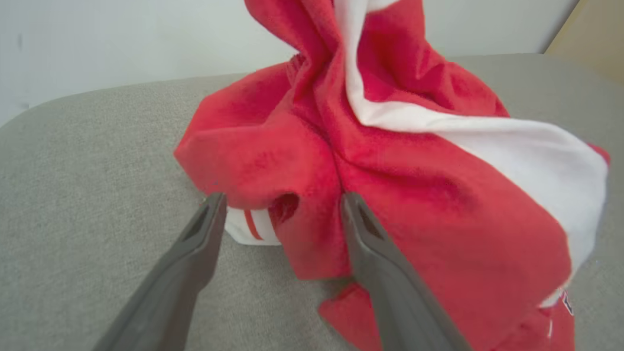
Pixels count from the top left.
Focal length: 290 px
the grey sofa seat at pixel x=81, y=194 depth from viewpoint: 17.1 centimetres
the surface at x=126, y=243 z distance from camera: 15.0 centimetres
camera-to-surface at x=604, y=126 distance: 32.1 centimetres
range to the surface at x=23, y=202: 16.6 centimetres
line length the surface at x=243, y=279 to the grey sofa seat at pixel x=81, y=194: 12.1 centimetres
